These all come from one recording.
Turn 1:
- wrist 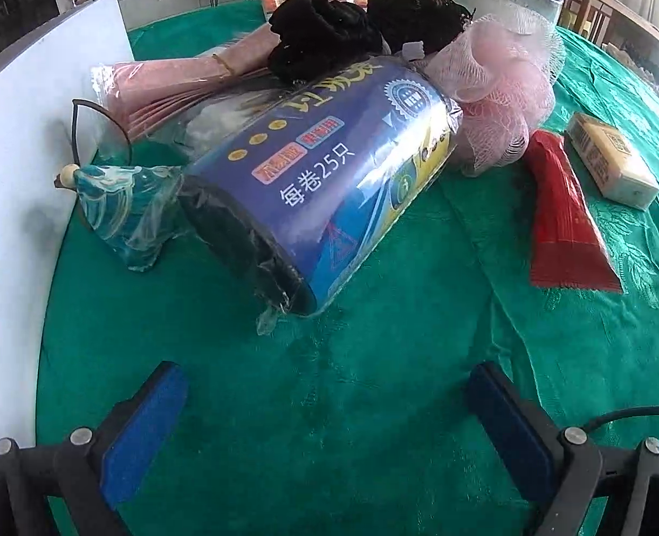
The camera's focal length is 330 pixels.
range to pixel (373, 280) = 5.2 inches.
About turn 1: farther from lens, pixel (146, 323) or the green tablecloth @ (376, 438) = Pixel (146, 323).
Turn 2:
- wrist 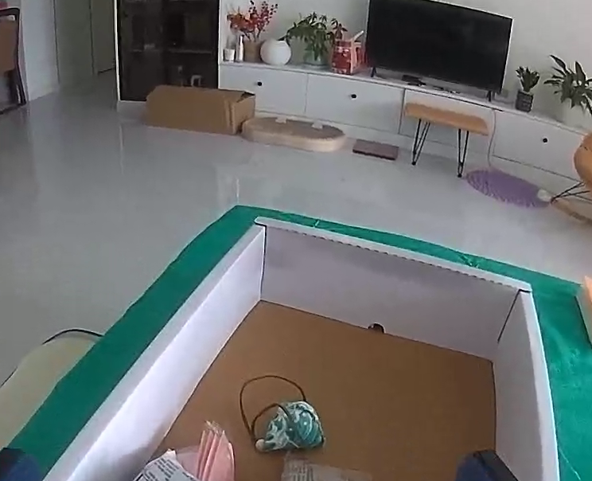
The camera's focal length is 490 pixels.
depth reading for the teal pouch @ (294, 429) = 15.2 inches.
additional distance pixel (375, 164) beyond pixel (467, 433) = 86.8 inches.
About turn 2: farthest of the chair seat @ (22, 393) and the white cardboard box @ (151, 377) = The chair seat.
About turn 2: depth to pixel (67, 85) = 157.4 inches.
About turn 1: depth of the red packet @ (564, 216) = 4.7 inches.
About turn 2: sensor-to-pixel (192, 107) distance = 112.1 inches.
